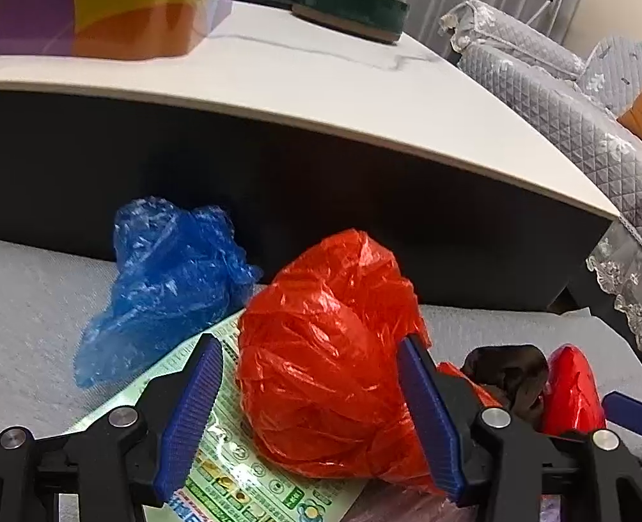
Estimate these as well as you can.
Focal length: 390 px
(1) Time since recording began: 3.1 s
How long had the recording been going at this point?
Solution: 3.1 seconds
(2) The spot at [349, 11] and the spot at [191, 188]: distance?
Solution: Between the spot at [349, 11] and the spot at [191, 188], the distance is 33.9 centimeters.
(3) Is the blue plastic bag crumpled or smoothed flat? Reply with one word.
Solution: Crumpled
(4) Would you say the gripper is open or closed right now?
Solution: It's open
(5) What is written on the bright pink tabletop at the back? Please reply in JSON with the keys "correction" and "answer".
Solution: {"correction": "The tabletop is white, not pink", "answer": "No writing is visible on it, only grey marble-like veining"}
